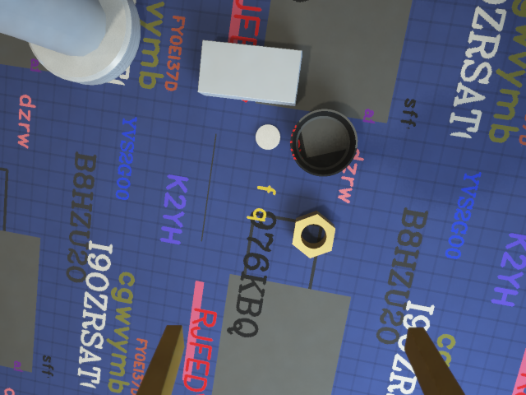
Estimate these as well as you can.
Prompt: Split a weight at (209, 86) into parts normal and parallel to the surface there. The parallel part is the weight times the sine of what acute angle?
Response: About 0°

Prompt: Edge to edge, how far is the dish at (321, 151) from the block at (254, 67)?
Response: About 1.2 cm

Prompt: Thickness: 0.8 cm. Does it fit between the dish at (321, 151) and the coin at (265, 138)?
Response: Yes

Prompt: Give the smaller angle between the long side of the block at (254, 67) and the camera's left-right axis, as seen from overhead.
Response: About 7°

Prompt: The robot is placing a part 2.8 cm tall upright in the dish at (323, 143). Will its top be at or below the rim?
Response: No

